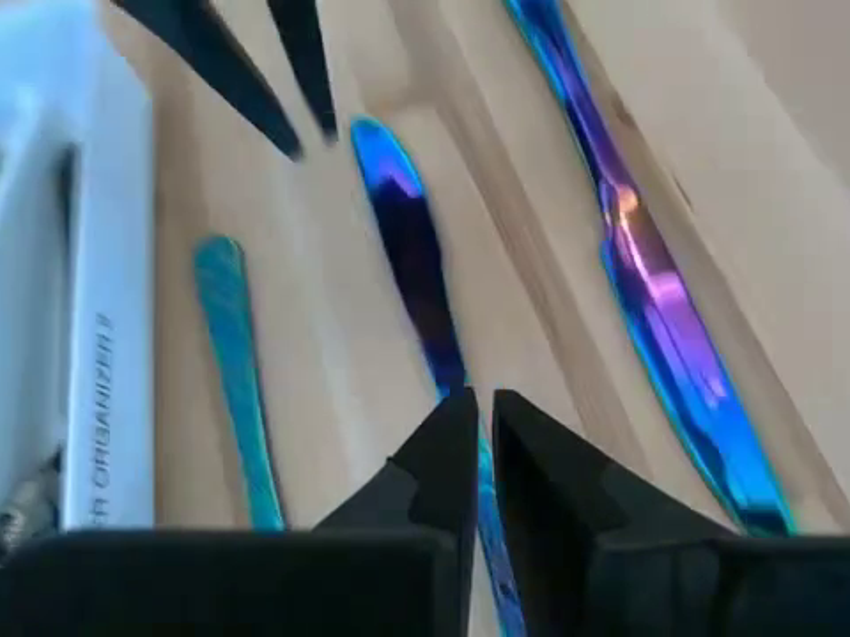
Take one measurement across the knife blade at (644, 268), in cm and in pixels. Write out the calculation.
Physical span ~ 2.0 cm
Endpoints: (611, 284), (669, 257)
Span in the image = sqrt((669 - 611)**2 + (284 - 257)**2) = 64 px
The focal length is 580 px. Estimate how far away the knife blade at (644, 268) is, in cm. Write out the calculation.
Distance from the camera = focal length * physical span / span in the image = 580 * 2.0 / 64 = 18.1 cm
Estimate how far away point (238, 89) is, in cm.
14.4
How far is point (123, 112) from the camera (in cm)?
22.5
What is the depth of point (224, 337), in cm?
21.2
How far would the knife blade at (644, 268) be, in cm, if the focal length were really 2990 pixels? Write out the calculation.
Distance from the camera = focal length * physical span / span in the image = 2990 * 2.0 / 64 = 93.4 cm
